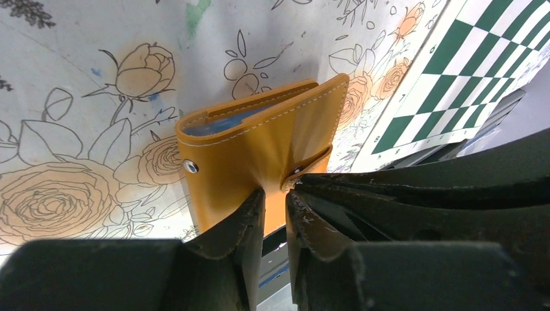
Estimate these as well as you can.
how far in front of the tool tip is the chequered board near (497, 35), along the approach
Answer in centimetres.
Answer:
~15.2 cm.
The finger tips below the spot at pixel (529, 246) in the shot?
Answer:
No.
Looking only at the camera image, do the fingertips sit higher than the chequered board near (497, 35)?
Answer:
No.
